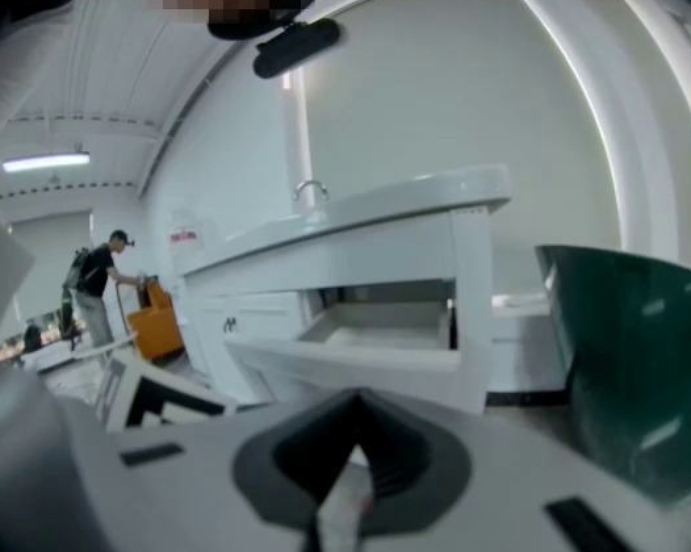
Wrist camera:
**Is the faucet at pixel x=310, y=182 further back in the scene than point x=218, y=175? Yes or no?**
no

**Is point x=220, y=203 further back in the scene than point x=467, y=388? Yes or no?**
yes

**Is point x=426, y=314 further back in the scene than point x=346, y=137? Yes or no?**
no

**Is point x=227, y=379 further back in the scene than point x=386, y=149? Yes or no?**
no

